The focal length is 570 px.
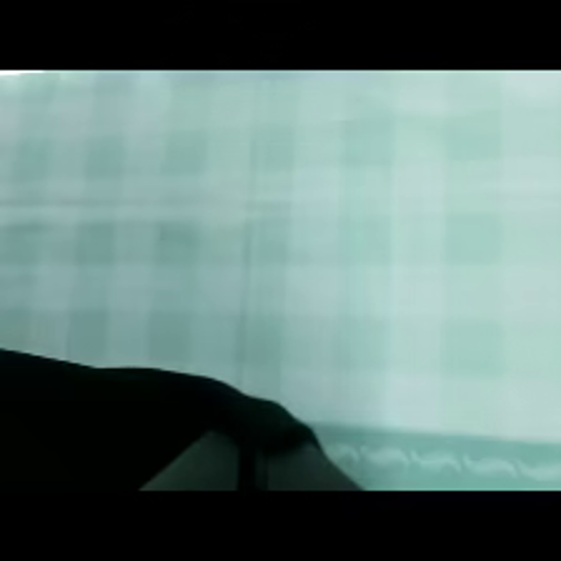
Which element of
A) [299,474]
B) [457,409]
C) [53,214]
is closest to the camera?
[299,474]

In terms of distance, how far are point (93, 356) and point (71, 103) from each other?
0.817 feet

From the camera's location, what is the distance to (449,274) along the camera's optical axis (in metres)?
0.43

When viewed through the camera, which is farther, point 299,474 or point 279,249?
point 279,249

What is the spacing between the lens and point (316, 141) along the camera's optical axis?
482 mm

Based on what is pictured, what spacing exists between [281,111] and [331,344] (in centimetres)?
20.7

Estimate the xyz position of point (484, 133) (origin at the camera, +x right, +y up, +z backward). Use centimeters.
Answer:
(18.7, 13.8, -44.6)

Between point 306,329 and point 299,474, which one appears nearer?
point 299,474

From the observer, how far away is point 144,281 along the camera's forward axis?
50.7cm

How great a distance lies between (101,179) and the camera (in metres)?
0.54

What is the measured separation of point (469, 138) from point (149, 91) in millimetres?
287

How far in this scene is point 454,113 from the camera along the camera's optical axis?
45.5 cm

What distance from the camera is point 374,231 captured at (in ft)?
1.50

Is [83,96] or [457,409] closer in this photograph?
[457,409]

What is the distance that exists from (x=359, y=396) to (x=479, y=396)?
0.09m

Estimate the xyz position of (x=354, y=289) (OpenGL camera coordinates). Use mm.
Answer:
(87, 18, -452)

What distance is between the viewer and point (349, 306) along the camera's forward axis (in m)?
0.45

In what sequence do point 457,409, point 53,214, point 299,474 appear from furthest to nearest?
point 53,214
point 457,409
point 299,474

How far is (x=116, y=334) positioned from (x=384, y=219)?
0.813 ft

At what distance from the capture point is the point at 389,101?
0.47 m

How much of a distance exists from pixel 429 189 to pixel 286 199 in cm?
11.4

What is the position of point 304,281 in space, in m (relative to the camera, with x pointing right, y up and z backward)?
(0.049, 0.024, -0.464)

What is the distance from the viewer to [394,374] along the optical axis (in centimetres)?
43.2
